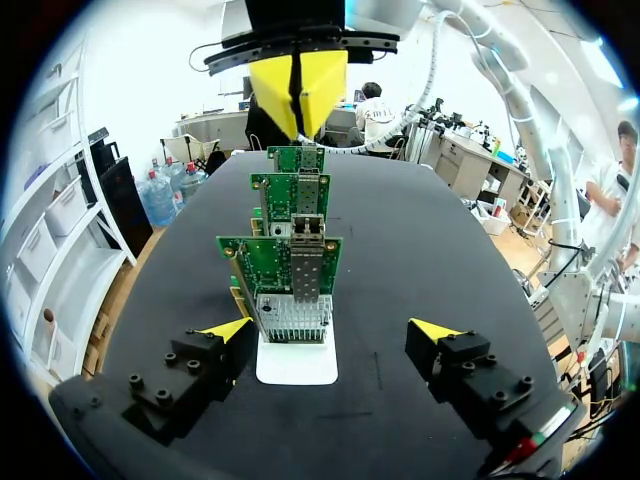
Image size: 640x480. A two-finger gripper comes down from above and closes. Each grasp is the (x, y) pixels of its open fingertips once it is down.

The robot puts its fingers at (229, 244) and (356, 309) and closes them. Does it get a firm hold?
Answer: No

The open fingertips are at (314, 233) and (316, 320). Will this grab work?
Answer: No

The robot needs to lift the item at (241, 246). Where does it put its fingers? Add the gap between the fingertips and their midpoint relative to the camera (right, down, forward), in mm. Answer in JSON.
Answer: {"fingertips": [[216, 261], [351, 270]], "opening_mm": 76, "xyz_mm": [-26, 12, 110]}

